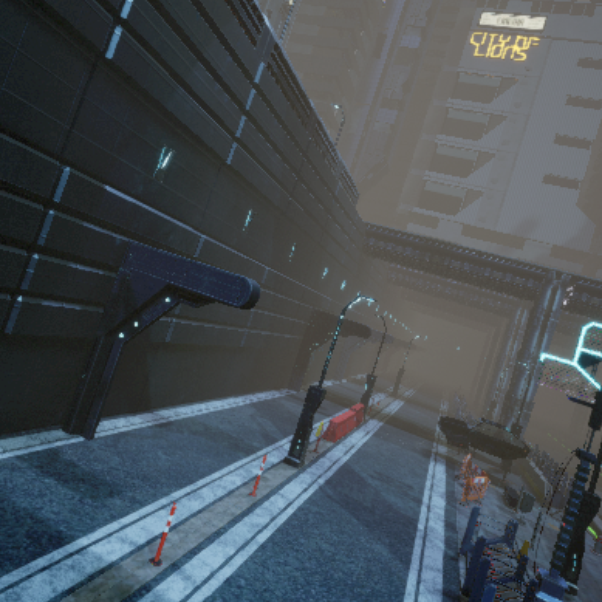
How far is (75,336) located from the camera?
1153cm

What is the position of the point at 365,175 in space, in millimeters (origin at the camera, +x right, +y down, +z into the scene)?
(9557, -18969, 73408)

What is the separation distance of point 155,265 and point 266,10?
39.6 m

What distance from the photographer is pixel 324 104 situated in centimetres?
6328

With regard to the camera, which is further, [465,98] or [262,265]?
[465,98]

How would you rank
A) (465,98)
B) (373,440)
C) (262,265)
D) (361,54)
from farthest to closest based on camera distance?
1. (465,98)
2. (361,54)
3. (373,440)
4. (262,265)

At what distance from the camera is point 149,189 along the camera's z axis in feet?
41.5

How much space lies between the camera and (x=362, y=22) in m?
66.1

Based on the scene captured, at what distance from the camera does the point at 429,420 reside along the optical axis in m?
36.7

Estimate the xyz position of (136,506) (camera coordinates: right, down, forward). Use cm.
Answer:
(-323, 398, 983)

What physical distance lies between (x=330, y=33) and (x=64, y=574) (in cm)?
7066

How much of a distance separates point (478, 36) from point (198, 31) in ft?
257

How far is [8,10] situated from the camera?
781cm

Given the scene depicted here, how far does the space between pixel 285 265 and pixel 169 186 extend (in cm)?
1075

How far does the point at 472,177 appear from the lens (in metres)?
73.8

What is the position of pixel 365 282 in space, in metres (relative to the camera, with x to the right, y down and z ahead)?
(5.37, -1.71, 41.95)

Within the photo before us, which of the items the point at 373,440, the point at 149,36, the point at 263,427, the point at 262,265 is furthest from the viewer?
the point at 373,440

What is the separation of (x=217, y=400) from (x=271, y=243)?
22.8 feet

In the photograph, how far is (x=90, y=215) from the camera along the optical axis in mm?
10769

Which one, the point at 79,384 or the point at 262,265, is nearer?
the point at 79,384

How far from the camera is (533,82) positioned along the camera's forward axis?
72.7 meters

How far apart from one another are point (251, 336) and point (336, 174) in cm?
1114
